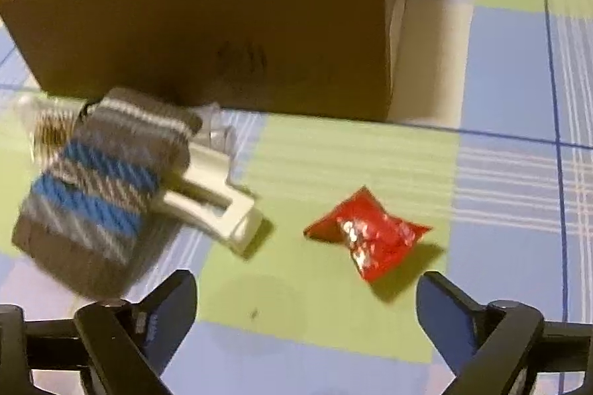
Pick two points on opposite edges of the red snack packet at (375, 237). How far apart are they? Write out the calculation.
Real size ≈ 5.0 cm
Edges: (335, 208), (404, 258)
Size in pixels = √((404 - 335)² + (258 - 208)²) = 85 px
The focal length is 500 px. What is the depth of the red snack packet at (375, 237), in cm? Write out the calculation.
Depth = focal length × real size / size in pixels = 500 × 5.0 / 85 = 29.4 cm
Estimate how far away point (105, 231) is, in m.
0.287
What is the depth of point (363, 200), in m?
0.291
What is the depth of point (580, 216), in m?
0.289
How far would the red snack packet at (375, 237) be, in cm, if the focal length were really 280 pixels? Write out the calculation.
Depth = focal length × real size / size in pixels = 280 × 5.0 / 85 = 16.5 cm
